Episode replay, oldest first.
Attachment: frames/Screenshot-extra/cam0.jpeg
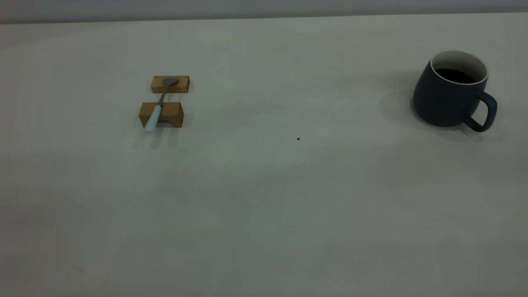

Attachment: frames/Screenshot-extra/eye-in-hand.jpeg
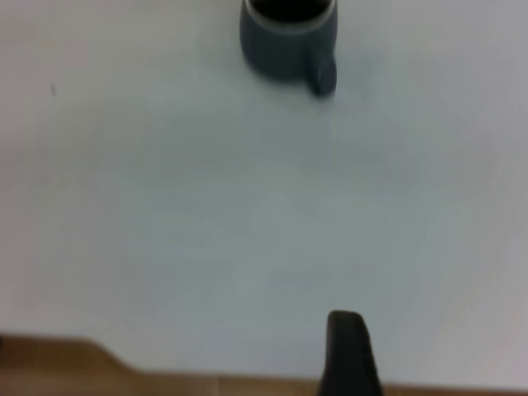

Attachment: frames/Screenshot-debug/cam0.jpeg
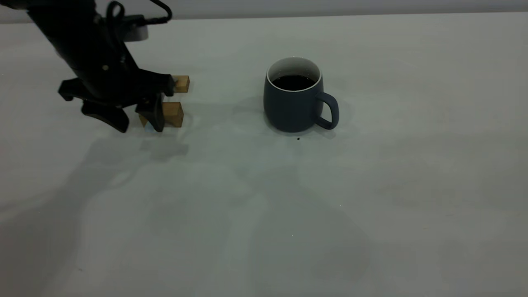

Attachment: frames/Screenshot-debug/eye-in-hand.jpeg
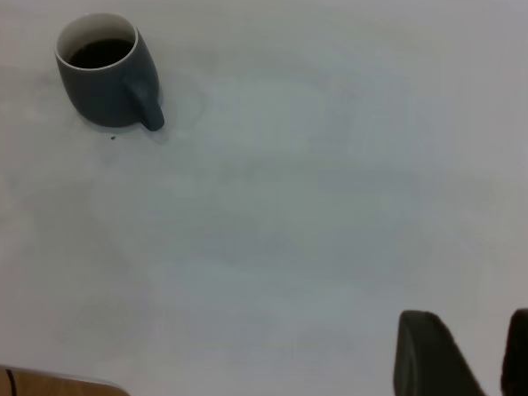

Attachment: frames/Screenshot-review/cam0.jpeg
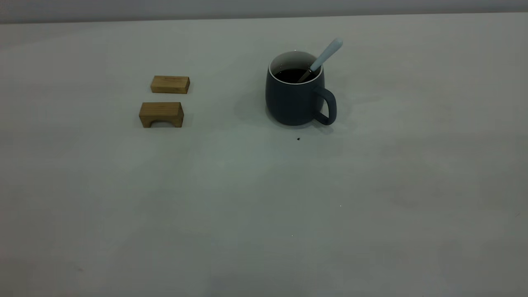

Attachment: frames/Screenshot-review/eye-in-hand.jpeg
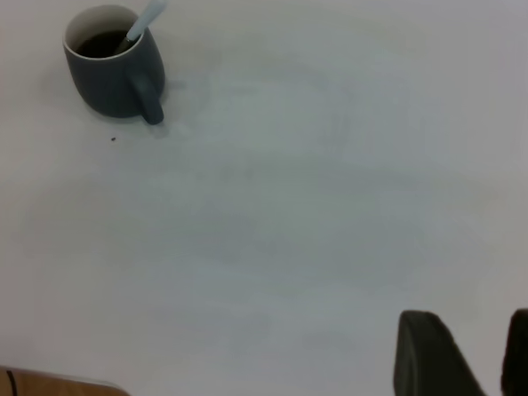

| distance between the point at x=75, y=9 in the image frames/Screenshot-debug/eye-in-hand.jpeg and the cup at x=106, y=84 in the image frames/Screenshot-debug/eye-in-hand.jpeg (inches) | 7.9 |
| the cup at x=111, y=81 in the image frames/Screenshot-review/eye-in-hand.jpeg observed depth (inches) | 20.9 |
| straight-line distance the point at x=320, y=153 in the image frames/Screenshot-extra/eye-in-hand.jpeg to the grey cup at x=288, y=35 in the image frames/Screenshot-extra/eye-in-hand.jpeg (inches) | 4.7 |
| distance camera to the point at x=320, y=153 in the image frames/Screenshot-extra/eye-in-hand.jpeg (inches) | 20.7 |
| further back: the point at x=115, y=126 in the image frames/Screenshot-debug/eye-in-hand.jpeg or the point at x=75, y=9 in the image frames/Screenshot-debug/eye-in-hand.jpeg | point at x=75, y=9 in the image frames/Screenshot-debug/eye-in-hand.jpeg |
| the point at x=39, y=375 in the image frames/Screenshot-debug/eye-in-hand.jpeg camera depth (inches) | 17.8 |
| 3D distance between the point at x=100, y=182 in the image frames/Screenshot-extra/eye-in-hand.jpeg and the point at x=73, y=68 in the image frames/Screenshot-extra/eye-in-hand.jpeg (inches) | 5.0 |
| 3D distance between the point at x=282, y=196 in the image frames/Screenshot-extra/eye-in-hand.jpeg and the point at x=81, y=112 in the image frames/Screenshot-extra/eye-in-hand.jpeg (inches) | 8.4 |
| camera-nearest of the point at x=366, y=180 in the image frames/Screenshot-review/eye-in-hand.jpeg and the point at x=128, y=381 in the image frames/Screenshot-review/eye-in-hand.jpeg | point at x=128, y=381 in the image frames/Screenshot-review/eye-in-hand.jpeg |
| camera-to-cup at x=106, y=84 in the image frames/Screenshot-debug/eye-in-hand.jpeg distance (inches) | 20.9 |
